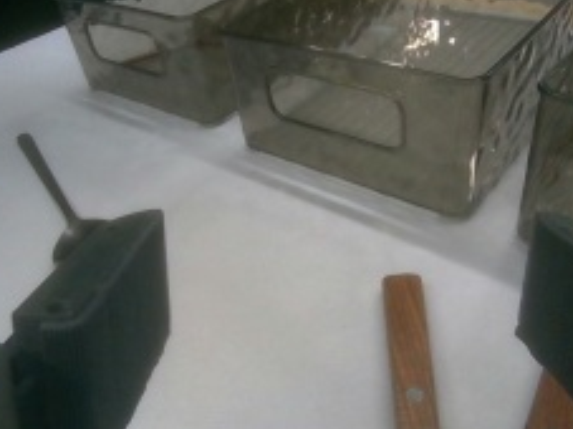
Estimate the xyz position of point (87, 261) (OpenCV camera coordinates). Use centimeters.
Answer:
(-2.8, 0.7, 7.9)

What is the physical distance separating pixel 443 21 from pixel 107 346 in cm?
45.2

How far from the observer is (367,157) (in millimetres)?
282

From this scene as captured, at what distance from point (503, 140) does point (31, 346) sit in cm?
24.8

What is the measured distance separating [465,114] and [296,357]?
12.3cm

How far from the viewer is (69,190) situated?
0.339 meters

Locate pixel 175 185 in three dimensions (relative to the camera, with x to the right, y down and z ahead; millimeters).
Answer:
(-66, -17, 328)

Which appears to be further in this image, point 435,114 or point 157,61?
point 157,61

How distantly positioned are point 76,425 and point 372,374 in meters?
0.159

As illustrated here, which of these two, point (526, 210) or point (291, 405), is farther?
point (526, 210)

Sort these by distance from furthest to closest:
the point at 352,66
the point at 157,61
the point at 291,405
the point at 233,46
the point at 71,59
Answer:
the point at 71,59 > the point at 157,61 > the point at 233,46 > the point at 352,66 > the point at 291,405

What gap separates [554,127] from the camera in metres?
0.205

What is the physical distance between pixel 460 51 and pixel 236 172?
205mm

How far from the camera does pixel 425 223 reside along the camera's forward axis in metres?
0.271

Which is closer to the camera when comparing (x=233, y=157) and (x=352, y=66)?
(x=352, y=66)

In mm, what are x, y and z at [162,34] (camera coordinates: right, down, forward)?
(-77, -113, 342)

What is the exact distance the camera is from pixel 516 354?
0.208 m

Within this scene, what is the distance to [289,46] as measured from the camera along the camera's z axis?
0.270m

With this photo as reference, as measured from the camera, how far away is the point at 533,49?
25.5 cm

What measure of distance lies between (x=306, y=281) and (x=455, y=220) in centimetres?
8.1

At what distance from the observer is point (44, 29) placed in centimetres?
60.2

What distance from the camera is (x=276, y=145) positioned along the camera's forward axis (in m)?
0.325

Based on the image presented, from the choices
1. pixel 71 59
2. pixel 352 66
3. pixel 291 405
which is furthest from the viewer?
pixel 71 59
